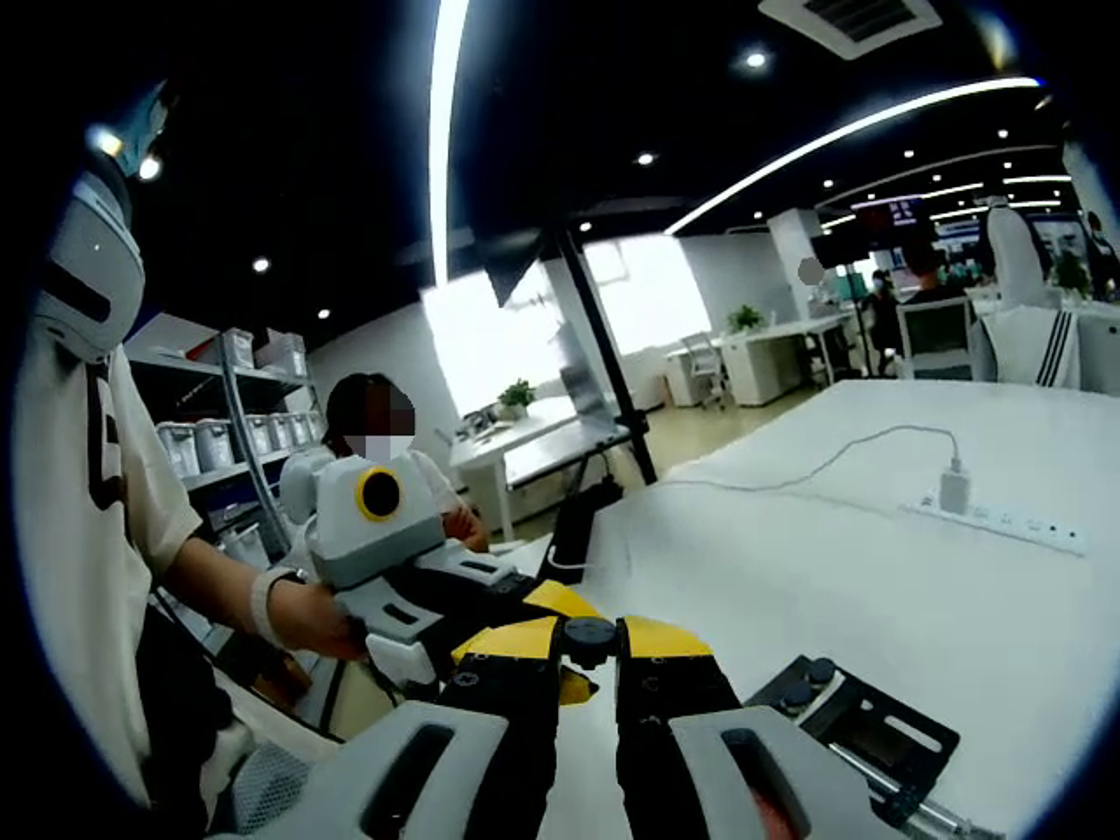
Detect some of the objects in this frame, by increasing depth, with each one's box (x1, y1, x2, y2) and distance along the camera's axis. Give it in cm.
- white storage bin: [247, 415, 273, 455], 169.3 cm
- white storage bin: [268, 415, 292, 452], 193.8 cm
- white storage bin: [254, 331, 308, 378], 224.3 cm
- white storage bin: [289, 413, 312, 446], 233.9 cm
- white desk: [450, 397, 578, 541], 289.1 cm
- green potted plant: [499, 378, 536, 420], 348.5 cm
- green potted plant: [728, 304, 763, 332], 400.3 cm
- white office chair: [681, 332, 732, 410], 439.6 cm

